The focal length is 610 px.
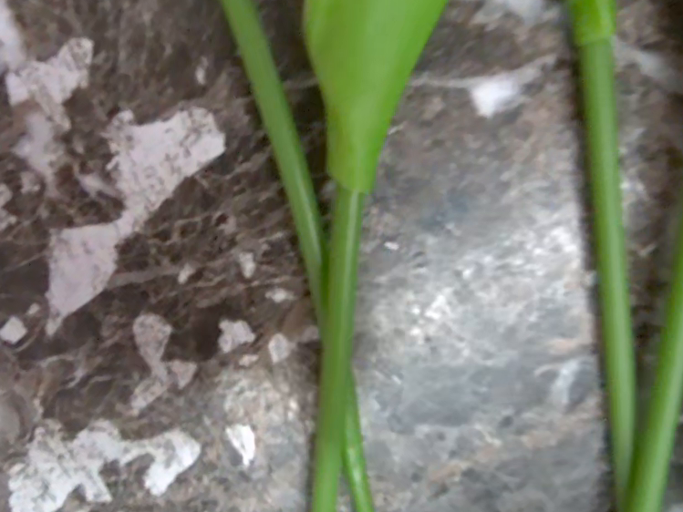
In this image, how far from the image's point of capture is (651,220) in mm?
121

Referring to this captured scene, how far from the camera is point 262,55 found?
9.8cm

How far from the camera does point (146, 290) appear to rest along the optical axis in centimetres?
11.2

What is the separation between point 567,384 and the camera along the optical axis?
0.425 ft

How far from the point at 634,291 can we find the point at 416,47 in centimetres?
6.4

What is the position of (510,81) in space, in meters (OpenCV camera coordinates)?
(0.028, -0.028, 0.109)

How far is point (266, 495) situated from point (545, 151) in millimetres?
84

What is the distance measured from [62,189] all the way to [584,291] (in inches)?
3.88

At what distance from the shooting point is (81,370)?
115mm

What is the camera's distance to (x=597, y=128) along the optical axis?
109 mm

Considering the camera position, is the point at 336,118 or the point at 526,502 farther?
the point at 526,502

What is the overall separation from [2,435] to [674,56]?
14.1 centimetres

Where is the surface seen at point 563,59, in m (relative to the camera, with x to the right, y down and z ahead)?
(0.036, -0.032, 0.108)

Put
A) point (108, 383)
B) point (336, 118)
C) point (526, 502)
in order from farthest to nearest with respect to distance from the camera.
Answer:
1. point (526, 502)
2. point (108, 383)
3. point (336, 118)

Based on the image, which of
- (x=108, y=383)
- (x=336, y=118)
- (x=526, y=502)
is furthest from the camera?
(x=526, y=502)

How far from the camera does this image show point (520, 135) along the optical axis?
0.368 feet

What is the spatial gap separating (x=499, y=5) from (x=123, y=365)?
91 mm

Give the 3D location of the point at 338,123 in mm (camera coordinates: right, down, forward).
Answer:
(-1, -20, 95)

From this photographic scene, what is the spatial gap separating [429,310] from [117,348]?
0.198 ft

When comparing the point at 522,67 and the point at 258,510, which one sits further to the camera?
the point at 258,510

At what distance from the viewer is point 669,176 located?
118mm

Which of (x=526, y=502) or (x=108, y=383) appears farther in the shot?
(x=526, y=502)

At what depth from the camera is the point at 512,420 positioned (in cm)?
13.1
